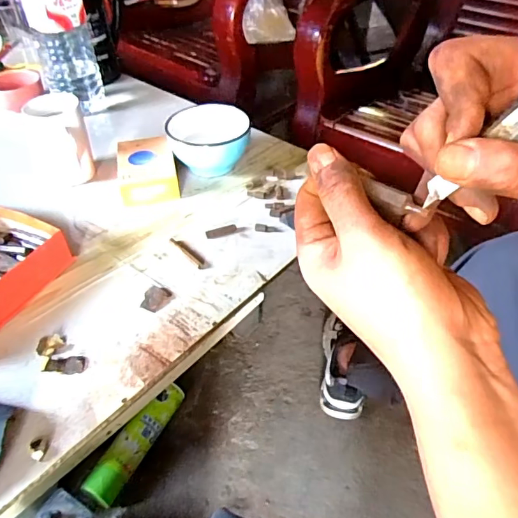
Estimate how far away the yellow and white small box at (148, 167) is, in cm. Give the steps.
Edges: (141, 139), (153, 204)
True span ≈ 10.8 cm
Apparent span = sqrt((153 - 141)^2 + (204 - 139)^2) = 66 px
Focal length ≈ 460 px
Depth = focal length * true span / apparent span = 460 * 10.8 / 66 = 75.3 cm
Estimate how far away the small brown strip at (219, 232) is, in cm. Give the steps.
Edges: (206, 236), (237, 227)
True span ≈ 4.7 cm
Apparent span = sqrt((237 - 206)^2 + (236 - 227)^2) = 32 px
Depth = focal length * true span / apparent span = 460 * 4.7 / 32 = 67.6 cm
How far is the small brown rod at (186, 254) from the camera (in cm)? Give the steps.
Edges: (170, 239), (204, 267)
True span ≈ 6.1 cm
Apparent span = sqrt((204 - 170)^2 + (267 - 239)^2) = 44 px
Depth = focal length * true span / apparent span = 460 * 6.1 / 44 = 63.8 cm
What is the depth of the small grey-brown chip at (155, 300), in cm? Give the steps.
Edges: (144, 293), (169, 303)
True span ≈ 3.3 cm
Apparent span = sqrt((169 - 144)^2 + (303 - 293)^2) = 27 px
Depth = focal length * true span / apparent span = 460 * 3.3 / 27 = 56.2 cm
